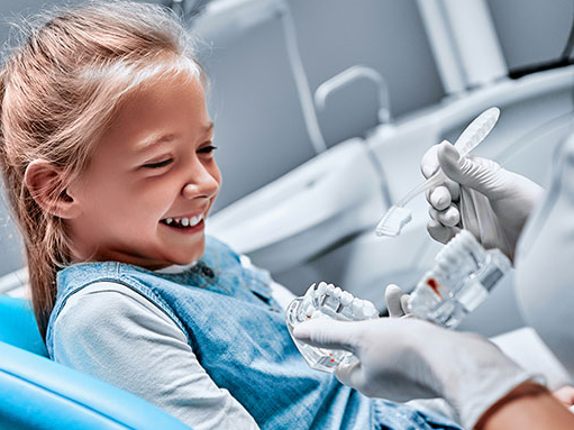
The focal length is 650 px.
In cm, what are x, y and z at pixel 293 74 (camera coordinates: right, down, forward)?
(2, -34, 155)

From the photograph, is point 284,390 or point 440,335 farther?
point 284,390

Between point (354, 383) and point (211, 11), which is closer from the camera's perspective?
point (354, 383)

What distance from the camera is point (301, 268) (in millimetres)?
1417

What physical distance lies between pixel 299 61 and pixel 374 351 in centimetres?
120

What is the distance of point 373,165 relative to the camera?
148 centimetres

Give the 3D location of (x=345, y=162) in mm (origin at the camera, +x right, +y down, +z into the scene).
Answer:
(132, -120, 1468)

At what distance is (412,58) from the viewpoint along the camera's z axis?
1.58 m

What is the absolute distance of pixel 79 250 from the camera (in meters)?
0.79

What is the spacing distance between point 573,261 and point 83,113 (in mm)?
558

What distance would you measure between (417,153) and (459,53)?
261 millimetres

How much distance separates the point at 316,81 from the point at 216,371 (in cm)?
102

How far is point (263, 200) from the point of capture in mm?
1485

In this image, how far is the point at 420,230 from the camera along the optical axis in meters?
1.36

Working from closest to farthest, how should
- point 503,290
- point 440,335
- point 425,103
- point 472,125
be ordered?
1. point 440,335
2. point 472,125
3. point 503,290
4. point 425,103

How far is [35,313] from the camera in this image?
0.84 metres

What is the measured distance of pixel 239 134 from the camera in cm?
151

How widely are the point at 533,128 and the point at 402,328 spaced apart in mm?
1011

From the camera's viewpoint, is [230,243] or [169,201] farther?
[230,243]

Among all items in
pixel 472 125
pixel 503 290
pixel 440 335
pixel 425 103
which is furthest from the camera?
pixel 425 103

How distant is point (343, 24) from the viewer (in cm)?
157

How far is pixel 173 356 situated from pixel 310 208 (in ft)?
2.47

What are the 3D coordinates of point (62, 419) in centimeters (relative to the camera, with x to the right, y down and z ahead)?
(-20, 18, 57)
